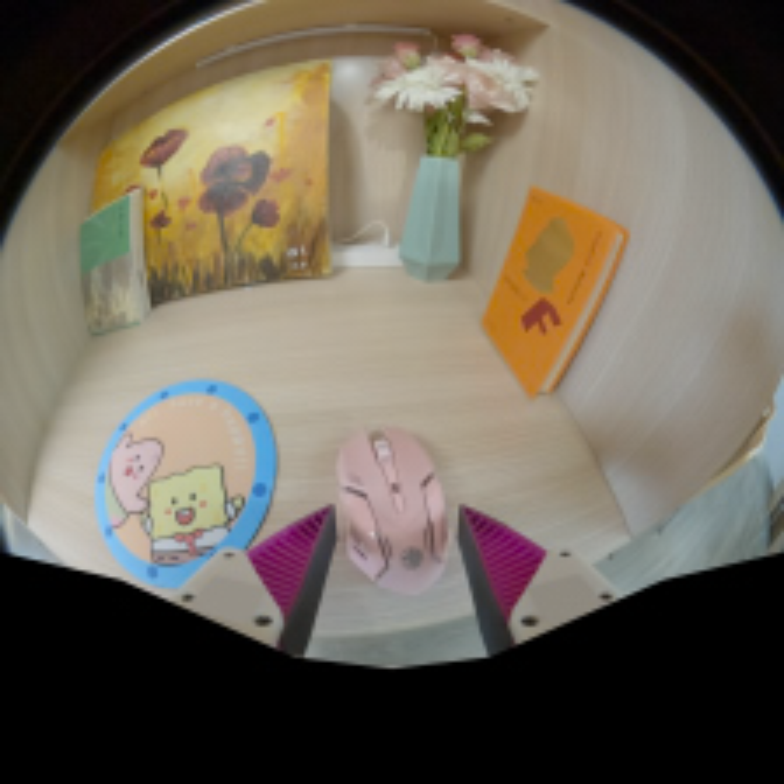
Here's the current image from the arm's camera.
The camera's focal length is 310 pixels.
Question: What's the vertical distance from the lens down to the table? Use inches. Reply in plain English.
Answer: The camera is at 8.2 inches.

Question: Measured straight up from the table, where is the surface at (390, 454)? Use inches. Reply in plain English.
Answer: Its height is 1.5 inches.

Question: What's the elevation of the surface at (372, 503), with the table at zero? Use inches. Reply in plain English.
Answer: It's 1.5 inches up.

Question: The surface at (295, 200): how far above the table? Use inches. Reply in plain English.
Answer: Its height is 5.1 inches.

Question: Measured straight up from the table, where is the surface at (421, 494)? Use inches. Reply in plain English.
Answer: Its height is 1.6 inches.

